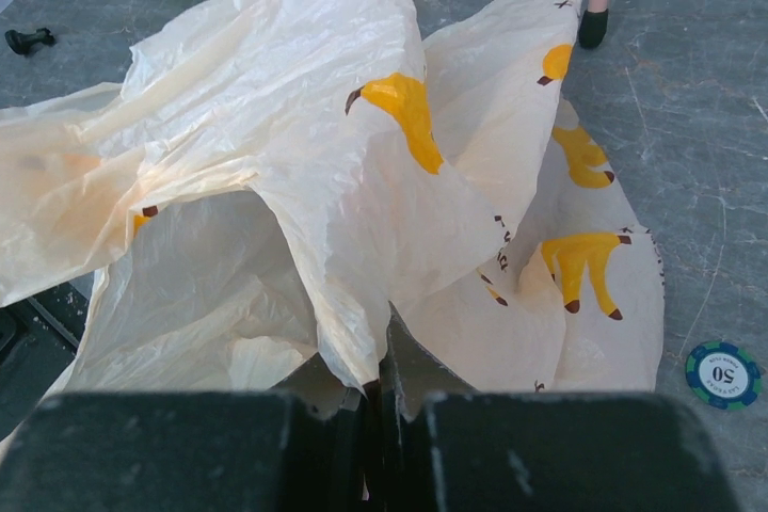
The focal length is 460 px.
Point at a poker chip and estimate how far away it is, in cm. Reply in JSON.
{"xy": [721, 367], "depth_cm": 27.8}
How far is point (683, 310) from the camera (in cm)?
29.4
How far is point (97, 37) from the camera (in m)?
0.47
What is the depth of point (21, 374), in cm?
35.7
